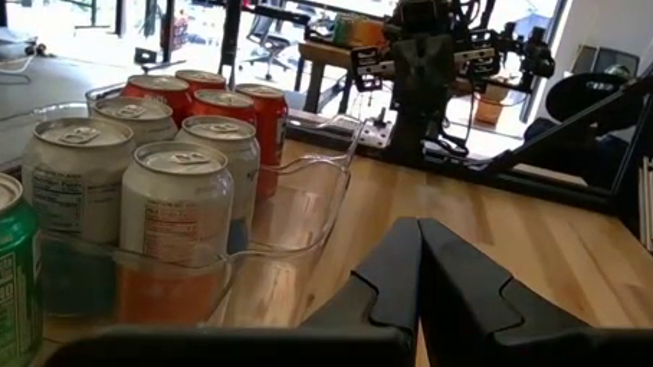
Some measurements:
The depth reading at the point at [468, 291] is 6.9 centimeters.
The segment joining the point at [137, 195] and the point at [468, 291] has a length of 25.4 centimeters.
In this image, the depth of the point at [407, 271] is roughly 7.6 centimeters.
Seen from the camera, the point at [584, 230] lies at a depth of 53.0 centimeters.
